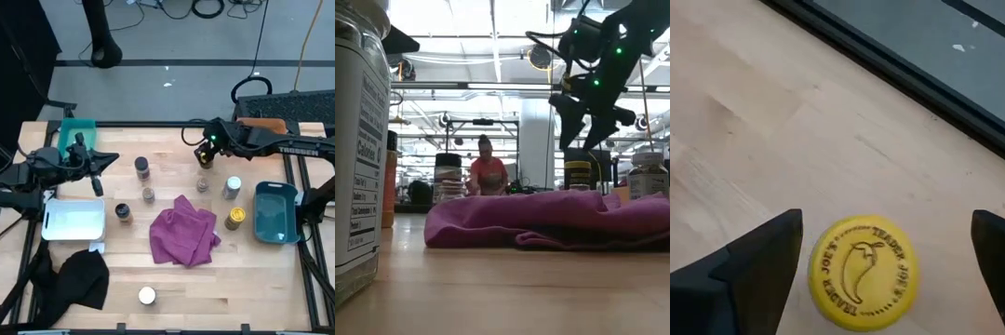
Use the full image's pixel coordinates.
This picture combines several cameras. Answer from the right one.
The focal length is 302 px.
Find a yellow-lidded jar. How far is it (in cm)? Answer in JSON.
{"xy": [862, 273], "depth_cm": 12.9}
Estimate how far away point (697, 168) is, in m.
0.250
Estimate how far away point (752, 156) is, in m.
0.256
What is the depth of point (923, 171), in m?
0.260
